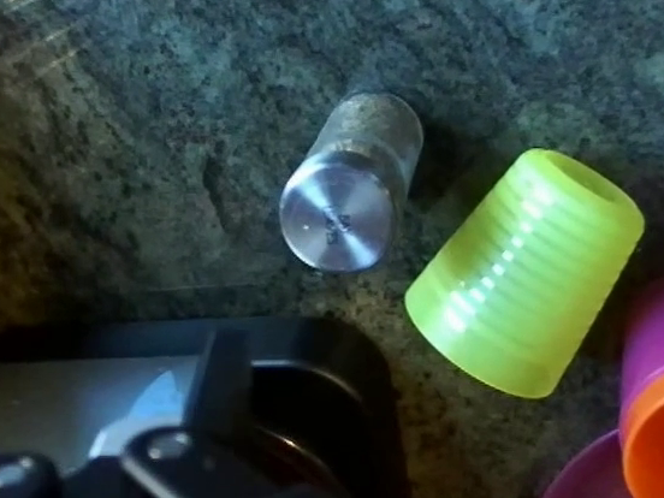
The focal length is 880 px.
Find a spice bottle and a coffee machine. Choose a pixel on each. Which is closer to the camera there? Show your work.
Spice bottle: pixel (359, 172), depth ≈ 31.6 cm
Coffee machine: pixel (10, 420), depth ≈ 41.7 cm
Comparison: 31.6 < 41.7
Closer to the camera: spice bottle
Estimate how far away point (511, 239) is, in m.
0.353
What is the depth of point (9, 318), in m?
0.505
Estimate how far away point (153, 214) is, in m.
0.451
